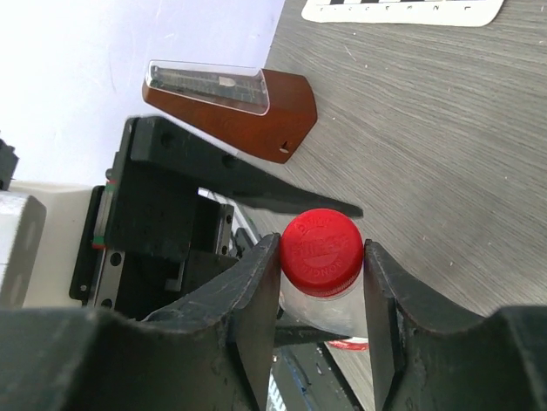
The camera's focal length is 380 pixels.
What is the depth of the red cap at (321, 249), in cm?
13.7
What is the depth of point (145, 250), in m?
0.171
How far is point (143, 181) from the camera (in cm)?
17.0
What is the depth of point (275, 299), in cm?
12.6
